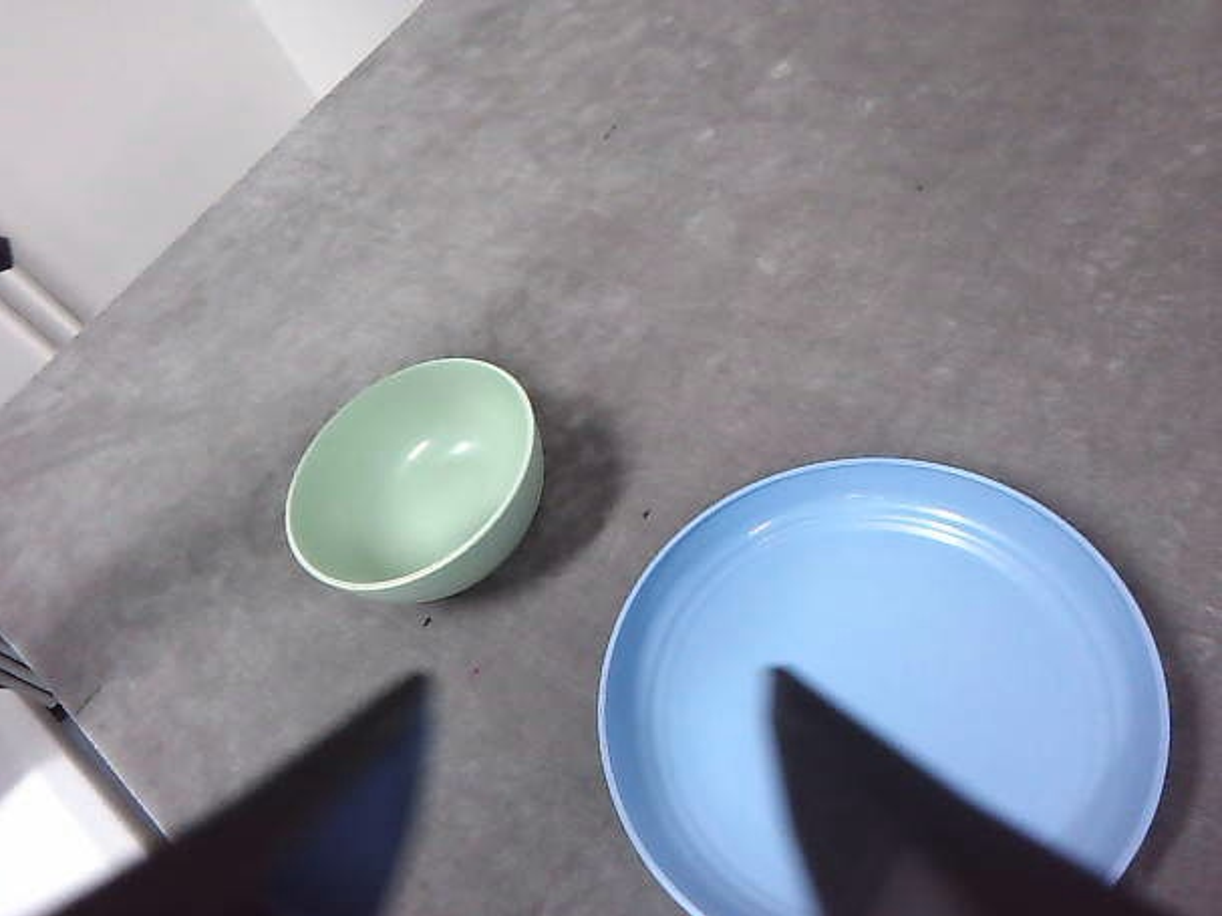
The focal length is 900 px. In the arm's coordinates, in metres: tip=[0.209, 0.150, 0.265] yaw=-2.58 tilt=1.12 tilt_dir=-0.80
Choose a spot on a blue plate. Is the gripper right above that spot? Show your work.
Blue plate: at (933, 598)
Going straight down, the gripper lands: below the image
Offset right in the image ≈ 0.050 m
Offset up in the image ≈ 0.143 m
Image right, in the arm's axes = (cos(yaw), sin(yaw)) = (cos(-2.58), sin(-2.58)) = (-0.846, -0.533)
Image up, in the arm's axes = (-sin(yaw), cos(yaw)) = (0.533, -0.846)
Move = offset right · image right + offset up · image up = 0.050 · (-0.846, -0.533) + 0.143 · (0.533, -0.846) = (0.034, -0.148) m
Target = tip + move = (0.209, 0.150) + (0.034, -0.148) = (0.243, 0.002) m
Length of the move = √(0.034² + (-0.148)²) = 0.152 m
Lined up (within 0.02 m)? 0.152 ≥ 0.02, so no
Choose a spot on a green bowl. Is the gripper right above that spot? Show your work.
Green bowl: at (413, 492)
Going straight down, the gripper lands: below the image
Offset right in the image ≈ -0.203 m
Offset up in the image ≈ 0.268 m
Image right, in the arm's axes = (cos(yaw), sin(yaw)) = (cos(-2.58), sin(-2.58)) = (-0.846, -0.533)
Image up, in the arm's axes = (-sin(yaw), cos(yaw)) = (0.533, -0.846)
Move = offset right · image right + offset up · image up = -0.203 · (-0.846, -0.533) + 0.268 · (0.533, -0.846) = (0.315, -0.119) m
Target = tip + move = (0.209, 0.150) + (0.315, -0.119) = (0.524, 0.031) m
Length of the move = √(0.315² + (-0.119)²) = 0.337 m
Lined up (within 0.02 m)? 0.337 ≥ 0.02, so no
